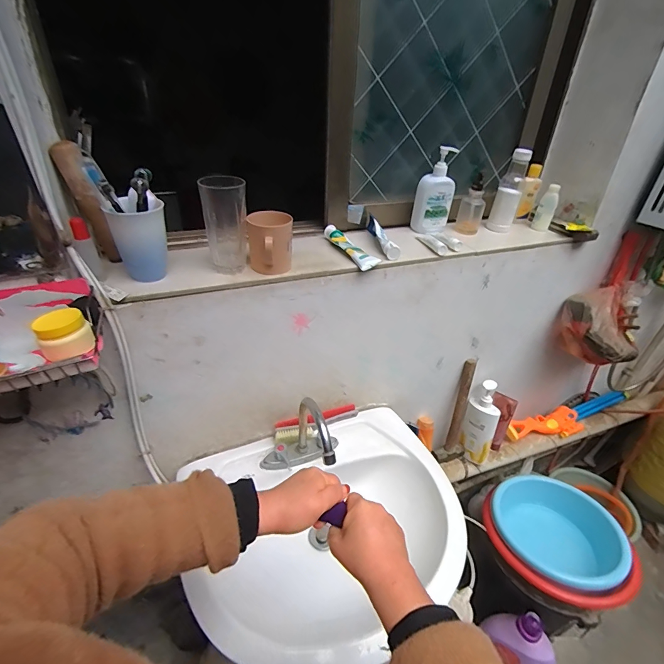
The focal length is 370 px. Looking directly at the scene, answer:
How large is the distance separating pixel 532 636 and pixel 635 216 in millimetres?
1161

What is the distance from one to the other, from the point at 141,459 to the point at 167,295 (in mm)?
347

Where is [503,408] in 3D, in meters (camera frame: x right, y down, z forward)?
(0.540, 0.240, 1.166)

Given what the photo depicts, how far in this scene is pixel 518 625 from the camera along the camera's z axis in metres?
1.020

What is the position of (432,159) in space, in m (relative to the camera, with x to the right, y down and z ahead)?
(0.248, -0.425, 0.910)

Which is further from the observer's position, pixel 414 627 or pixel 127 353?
pixel 127 353

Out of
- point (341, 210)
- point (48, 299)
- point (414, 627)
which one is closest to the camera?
point (414, 627)

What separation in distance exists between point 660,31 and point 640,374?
1.153 meters

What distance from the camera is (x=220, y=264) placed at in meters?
0.685

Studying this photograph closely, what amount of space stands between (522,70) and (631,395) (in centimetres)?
141.5

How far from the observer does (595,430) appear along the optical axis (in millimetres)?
1394

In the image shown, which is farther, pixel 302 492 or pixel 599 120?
pixel 599 120

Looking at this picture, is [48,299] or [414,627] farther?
[48,299]

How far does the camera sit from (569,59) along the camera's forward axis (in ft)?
3.040

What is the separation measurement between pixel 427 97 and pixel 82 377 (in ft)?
2.985

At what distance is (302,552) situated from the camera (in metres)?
0.798

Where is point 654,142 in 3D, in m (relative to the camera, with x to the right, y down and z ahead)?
(0.779, -0.457, 0.894)

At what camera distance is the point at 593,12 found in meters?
0.879

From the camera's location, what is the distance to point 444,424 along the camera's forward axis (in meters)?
1.124

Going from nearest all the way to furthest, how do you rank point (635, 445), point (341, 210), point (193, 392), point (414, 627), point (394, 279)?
point (414, 627), point (193, 392), point (394, 279), point (341, 210), point (635, 445)

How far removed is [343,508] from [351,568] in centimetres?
6.6

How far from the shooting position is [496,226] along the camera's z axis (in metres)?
0.987

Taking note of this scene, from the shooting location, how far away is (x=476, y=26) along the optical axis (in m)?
0.820
